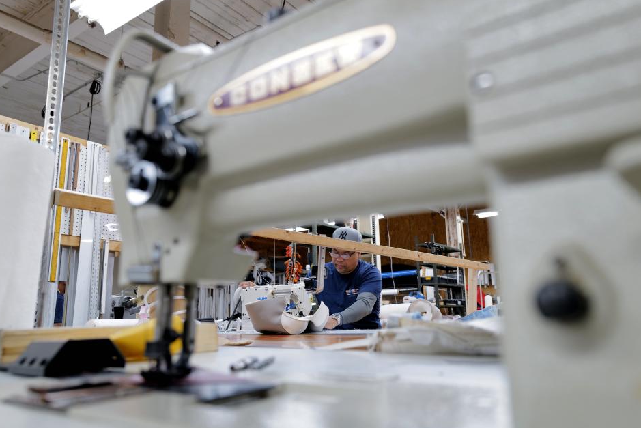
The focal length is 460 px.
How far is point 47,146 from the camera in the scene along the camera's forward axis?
1535 mm

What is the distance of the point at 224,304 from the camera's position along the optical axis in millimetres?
4357

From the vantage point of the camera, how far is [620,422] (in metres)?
0.31

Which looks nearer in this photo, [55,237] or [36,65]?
[55,237]

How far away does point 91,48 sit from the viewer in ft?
17.5

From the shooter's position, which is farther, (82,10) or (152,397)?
(82,10)

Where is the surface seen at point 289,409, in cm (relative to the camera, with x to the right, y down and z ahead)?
(-4, 23, 54)

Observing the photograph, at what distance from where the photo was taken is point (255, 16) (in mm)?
4826

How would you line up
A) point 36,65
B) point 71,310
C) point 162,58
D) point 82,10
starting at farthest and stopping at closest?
1. point 36,65
2. point 71,310
3. point 82,10
4. point 162,58

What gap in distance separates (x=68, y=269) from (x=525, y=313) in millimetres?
3015

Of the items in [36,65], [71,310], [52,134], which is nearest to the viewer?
[52,134]

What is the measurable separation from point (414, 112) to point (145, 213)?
0.49 metres

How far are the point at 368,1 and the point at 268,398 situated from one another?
0.51m

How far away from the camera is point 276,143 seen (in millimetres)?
614

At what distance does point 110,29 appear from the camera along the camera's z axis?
228 cm

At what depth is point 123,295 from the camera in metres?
3.78

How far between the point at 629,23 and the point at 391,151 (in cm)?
25

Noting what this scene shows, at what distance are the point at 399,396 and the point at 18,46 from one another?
20.0 feet

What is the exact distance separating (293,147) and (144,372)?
45 centimetres

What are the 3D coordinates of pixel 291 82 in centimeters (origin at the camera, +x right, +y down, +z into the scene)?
(-4, -17, 60)

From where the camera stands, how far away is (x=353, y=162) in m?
0.57

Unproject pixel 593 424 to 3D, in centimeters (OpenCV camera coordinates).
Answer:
(19, 14, 32)

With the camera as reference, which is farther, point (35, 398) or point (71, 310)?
point (71, 310)
